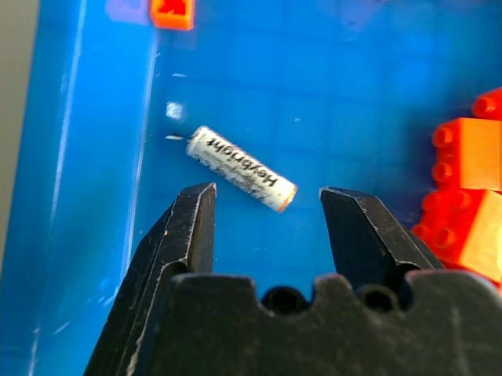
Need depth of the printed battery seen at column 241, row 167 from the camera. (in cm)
The camera is 13.5 cm from the printed battery seen at column 241, row 167.
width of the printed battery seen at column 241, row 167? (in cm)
It's about 1.5 cm across.
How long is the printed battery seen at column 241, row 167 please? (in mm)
About 52 mm, I think.
